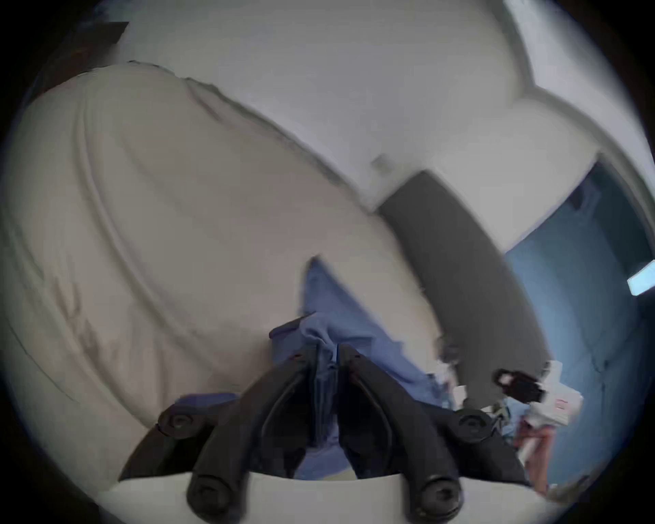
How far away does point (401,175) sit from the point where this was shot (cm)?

126.3 centimetres

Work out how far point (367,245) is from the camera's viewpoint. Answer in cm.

84.4 centimetres

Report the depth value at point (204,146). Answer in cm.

34.3 centimetres

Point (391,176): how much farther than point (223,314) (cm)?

105.0 centimetres

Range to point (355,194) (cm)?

135.1 centimetres

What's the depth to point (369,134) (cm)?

99.1 centimetres

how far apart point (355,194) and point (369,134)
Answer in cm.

45.7 centimetres

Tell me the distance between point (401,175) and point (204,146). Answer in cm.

128.7 centimetres

